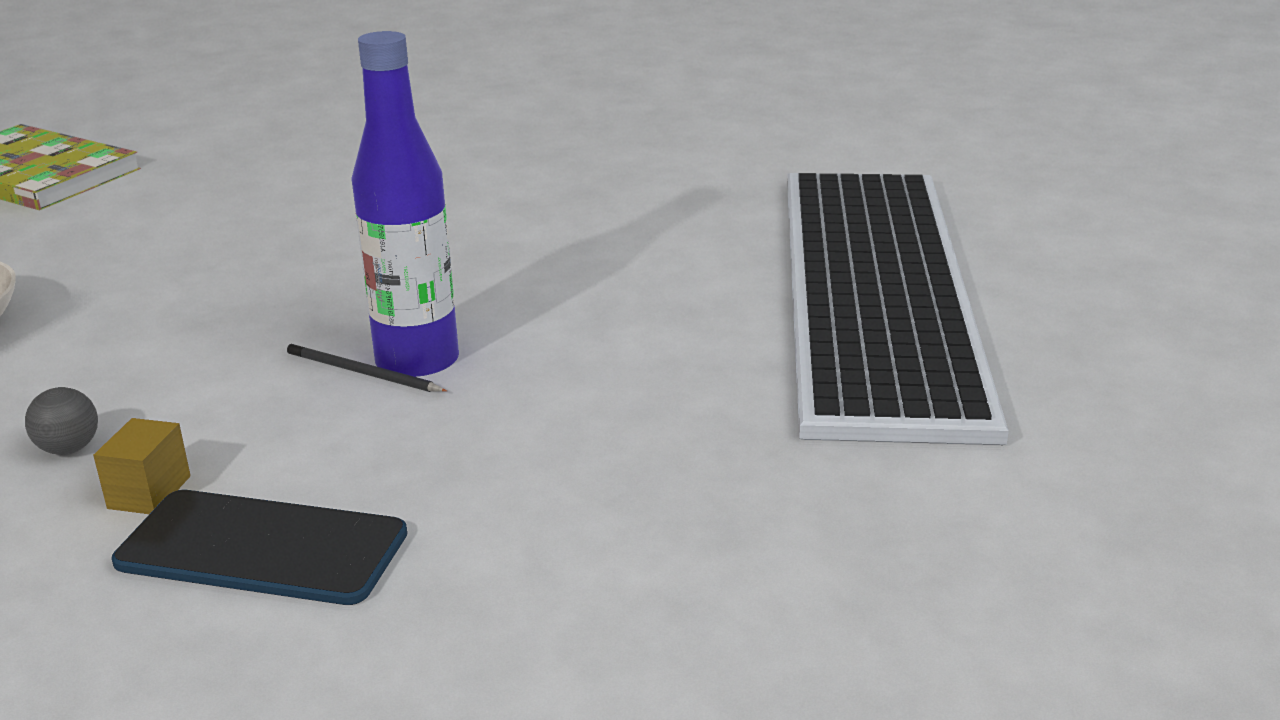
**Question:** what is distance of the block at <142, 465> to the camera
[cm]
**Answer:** Approx. 78.2 centimeters.

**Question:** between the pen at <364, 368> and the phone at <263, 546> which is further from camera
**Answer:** The pen.

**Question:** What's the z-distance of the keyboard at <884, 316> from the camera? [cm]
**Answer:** Approx. 97.7 centimeters.

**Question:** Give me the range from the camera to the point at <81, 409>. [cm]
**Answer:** Approx. 84.3 centimeters.

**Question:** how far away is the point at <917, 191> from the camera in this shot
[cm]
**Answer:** Approx. 117.7 centimeters.

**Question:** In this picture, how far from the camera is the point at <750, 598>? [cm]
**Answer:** Approx. 72.4 centimeters.

